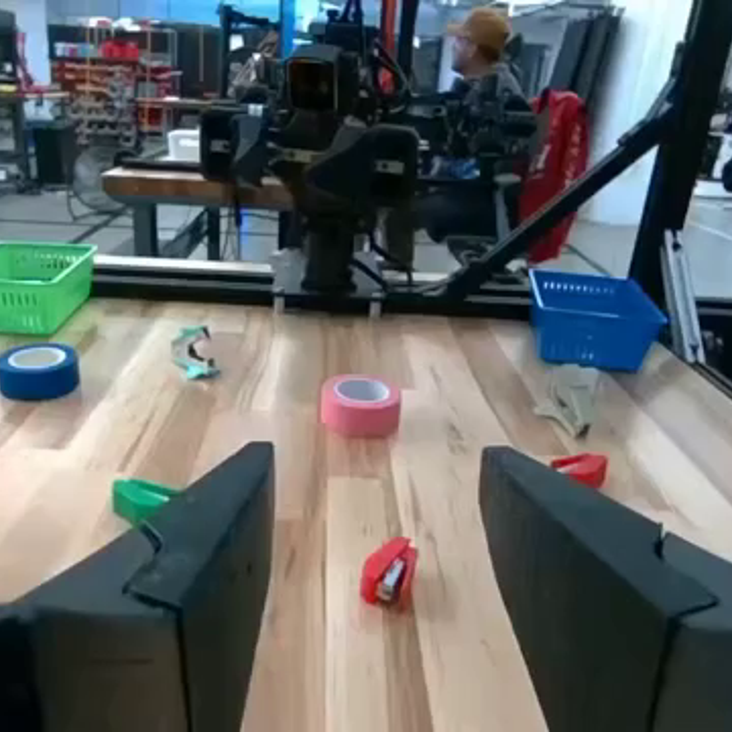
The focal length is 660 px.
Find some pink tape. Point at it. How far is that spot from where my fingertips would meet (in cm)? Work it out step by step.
Where the fingertips would meet: pixel (383, 488), depth ≈ 11.0 cm
Pink tape: pixel (360, 399), depth ≈ 51.0 cm
Forward = object depth - fingertip depth = 51.0 - 11.0 = 40.0 cm
Right of the fingertips ≈ 2.0 cm
Down from the fingertips ≈ 0.1 cm
Straight-line distance = √(forward² + right² + down²) = √(40.0² + 2.0² + 0.1²) = 40.1 cm
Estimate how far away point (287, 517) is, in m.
0.39
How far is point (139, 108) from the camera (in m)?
3.14
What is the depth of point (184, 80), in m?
3.14
